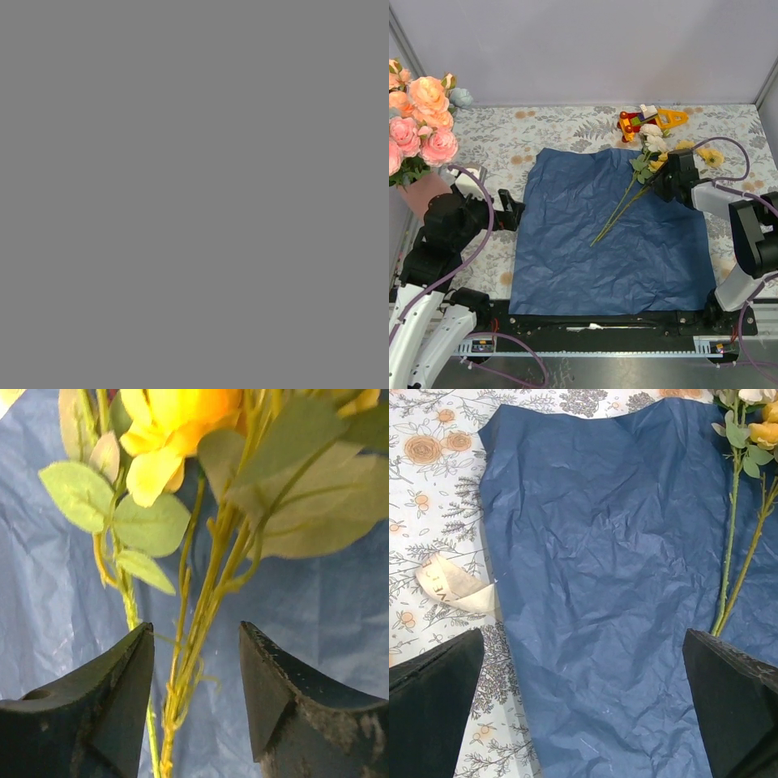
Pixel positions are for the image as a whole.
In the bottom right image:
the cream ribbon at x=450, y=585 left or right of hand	Left
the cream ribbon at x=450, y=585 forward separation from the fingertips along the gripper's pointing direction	15.5cm
